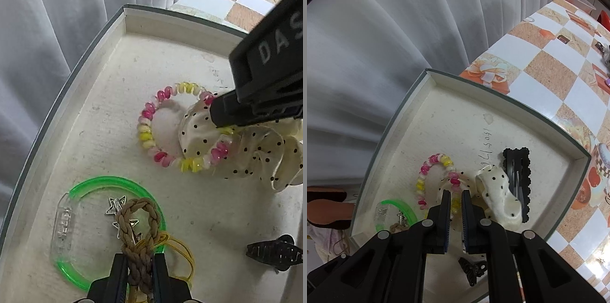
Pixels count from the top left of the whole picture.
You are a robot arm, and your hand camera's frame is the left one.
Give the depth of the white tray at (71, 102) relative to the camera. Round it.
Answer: Close to 17 centimetres.
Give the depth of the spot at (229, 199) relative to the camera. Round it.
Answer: Close to 16 centimetres.
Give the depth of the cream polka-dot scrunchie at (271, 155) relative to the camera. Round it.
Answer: Close to 13 centimetres.
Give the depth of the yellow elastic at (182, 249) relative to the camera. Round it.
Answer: Close to 14 centimetres.
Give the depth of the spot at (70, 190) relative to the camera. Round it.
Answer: Close to 14 centimetres.
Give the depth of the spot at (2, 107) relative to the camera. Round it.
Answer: Close to 36 centimetres.
